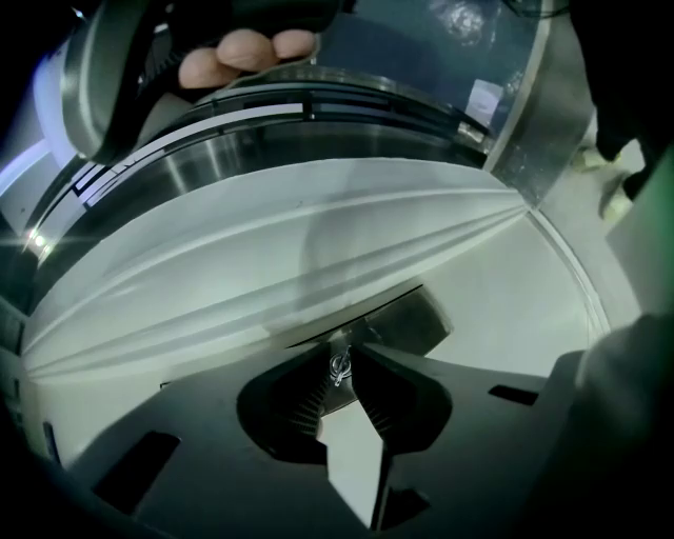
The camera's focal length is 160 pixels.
### Need to know how much deeper the spot at pixel x=455, y=297 is than the spot at pixel x=378, y=341. Give it in centimetres.
3.5 cm

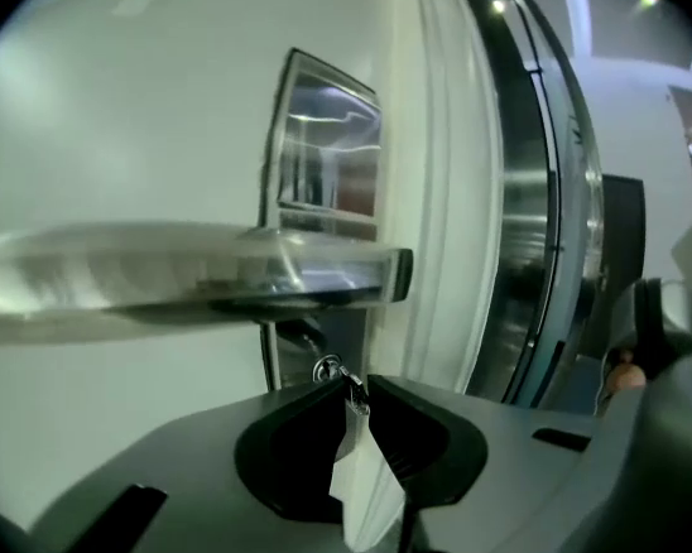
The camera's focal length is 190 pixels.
### Need to know how much deeper the small key at pixel x=354, y=392 is than the spot at pixel x=265, y=123. Give it in centimetres.
2.0 cm

